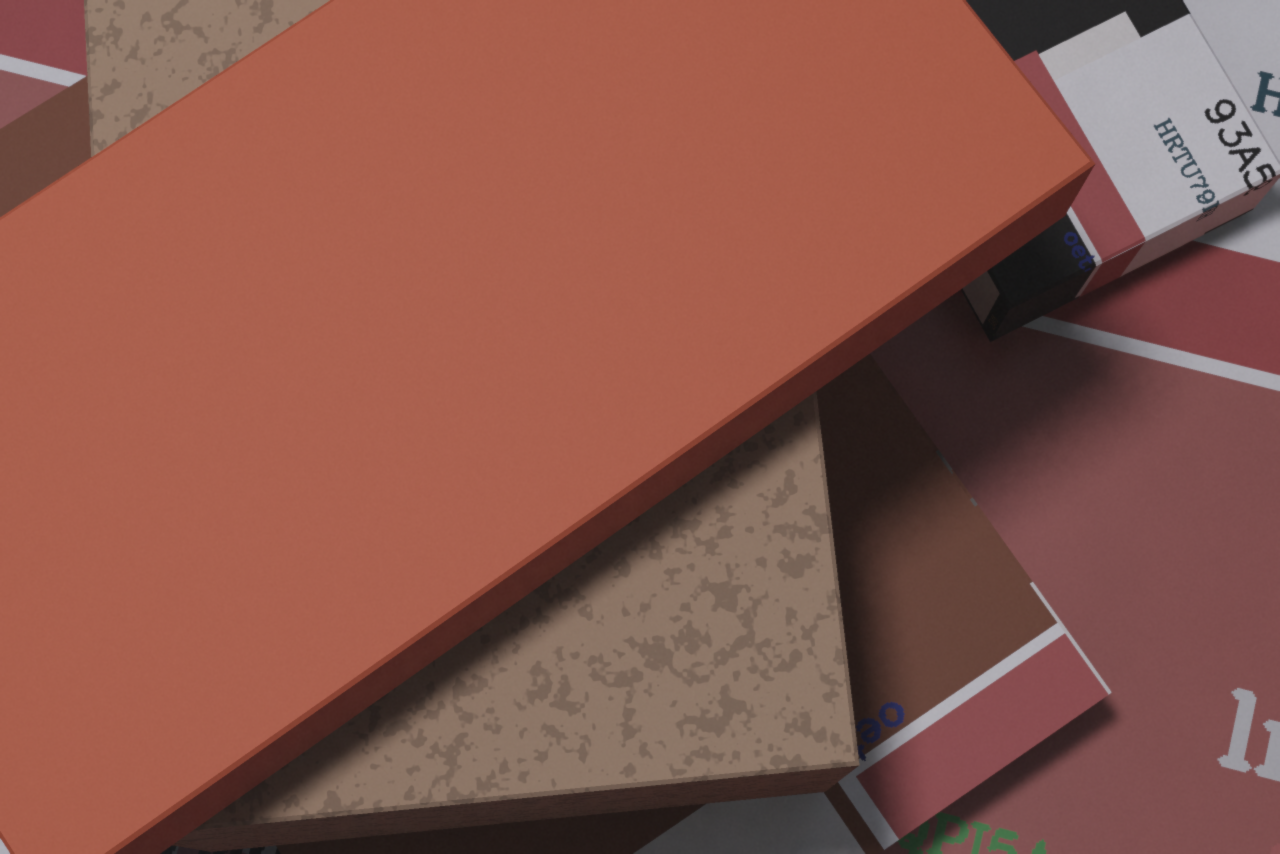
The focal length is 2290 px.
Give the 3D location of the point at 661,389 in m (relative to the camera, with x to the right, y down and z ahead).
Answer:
(0.004, -0.006, 0.389)

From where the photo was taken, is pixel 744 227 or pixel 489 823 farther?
pixel 489 823

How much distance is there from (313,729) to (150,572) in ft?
0.128

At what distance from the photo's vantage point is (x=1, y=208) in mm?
517

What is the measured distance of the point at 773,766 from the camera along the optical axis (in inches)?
15.99

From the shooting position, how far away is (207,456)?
38.7 centimetres

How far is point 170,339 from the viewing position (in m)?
0.391

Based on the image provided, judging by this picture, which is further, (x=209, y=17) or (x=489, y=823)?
(x=489, y=823)

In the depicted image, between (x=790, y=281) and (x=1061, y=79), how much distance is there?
5.96 inches

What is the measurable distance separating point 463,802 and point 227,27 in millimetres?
153

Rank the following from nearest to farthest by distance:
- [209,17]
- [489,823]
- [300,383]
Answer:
[300,383], [209,17], [489,823]

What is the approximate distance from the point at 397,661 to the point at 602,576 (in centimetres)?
4.6

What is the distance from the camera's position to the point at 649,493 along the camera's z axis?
40.1cm

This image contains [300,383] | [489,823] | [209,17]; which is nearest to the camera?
[300,383]

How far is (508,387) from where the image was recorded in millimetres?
389

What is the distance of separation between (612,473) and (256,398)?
6.2cm

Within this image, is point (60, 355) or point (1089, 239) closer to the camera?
point (60, 355)

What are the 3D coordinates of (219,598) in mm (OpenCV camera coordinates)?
(-70, 29, 381)

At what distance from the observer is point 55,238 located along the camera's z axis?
0.395 metres

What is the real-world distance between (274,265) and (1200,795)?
0.814 feet

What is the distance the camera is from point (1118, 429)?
530 mm

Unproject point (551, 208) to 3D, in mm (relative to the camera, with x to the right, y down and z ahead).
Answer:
(-15, -38, 396)

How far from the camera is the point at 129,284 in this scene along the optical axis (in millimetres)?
393
